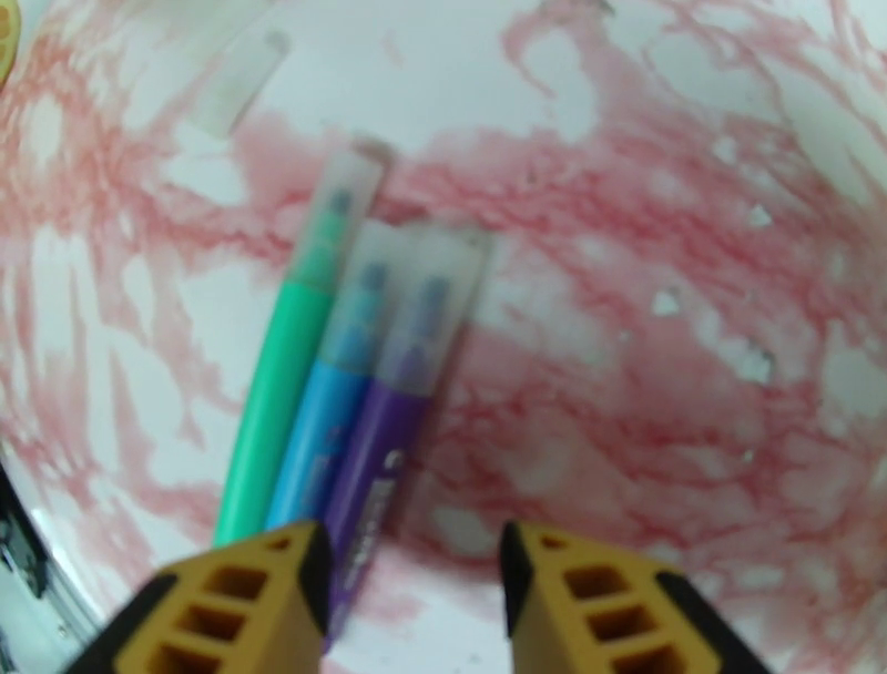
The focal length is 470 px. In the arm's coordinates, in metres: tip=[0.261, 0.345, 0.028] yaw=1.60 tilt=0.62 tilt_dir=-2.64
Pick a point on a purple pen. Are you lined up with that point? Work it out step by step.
Purple pen: pixel (383, 456)
Going straight down, the gripper lands at: (453, 516)
Error right in the image: about -0.013 m
Error up in the image: about 0.018 m
Image right, in the arm's axes = (cos(yaw), sin(yaw)) = (cos(1.60), sin(1.60)) = (-0.029, 1.000)
Image up, in the arm's axes = (-sin(yaw), cos(yaw)) = (-1.000, -0.029)
Move = error right * image right + error up * image up = -0.013 * (-0.029, 1.000) + 0.018 * (-1.000, -0.029) = (-0.018, -0.014) m
New position = tip + move = (0.261, 0.345) + (-0.018, -0.014) = (0.243, 0.331) m
Distance to move = sqrt((-0.018)^2 + (-0.014)^2) = 0.023 m
Lined up (within 0.02 m)? 0.023 >= 0.02, so no
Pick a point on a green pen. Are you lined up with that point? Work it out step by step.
Green pen: pixel (272, 378)
Going straight down, the gripper lands at: (453, 516)
Error right in the image: about -0.043 m
Error up in the image: about 0.035 m
Image right, in the arm's axes = (cos(yaw), sin(yaw)) = (cos(1.60), sin(1.60)) = (-0.029, 1.000)
Image up, in the arm's axes = (-sin(yaw), cos(yaw)) = (-1.000, -0.029)
Move = error right * image right + error up * image up = -0.043 * (-0.029, 1.000) + 0.035 * (-1.000, -0.029) = (-0.034, -0.044) m
New position = tip + move = (0.261, 0.345) + (-0.034, -0.044) = (0.227, 0.301) m
Distance to move = sqrt((-0.034)^2 + (-0.044)^2) = 0.056 m
Lined up (within 0.02 m)? 0.056 >= 0.02, so no
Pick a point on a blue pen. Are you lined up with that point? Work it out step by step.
Blue pen: pixel (322, 433)
Going straight down, the gripper lands at: (453, 516)
Error right in the image: about -0.029 m
Error up in the image: about 0.022 m
Image right, in the arm's axes = (cos(yaw), sin(yaw)) = (cos(1.60), sin(1.60)) = (-0.029, 1.000)
Image up, in the arm's axes = (-sin(yaw), cos(yaw)) = (-1.000, -0.029)
Move = error right * image right + error up * image up = -0.029 * (-0.029, 1.000) + 0.022 * (-1.000, -0.029) = (-0.021, -0.030) m
New position = tip + move = (0.261, 0.345) + (-0.021, -0.030) = (0.240, 0.315) m
Distance to move = sqrt((-0.021)^2 + (-0.030)^2) = 0.037 m
Lined up (within 0.02 m)? 0.037 >= 0.02, so no
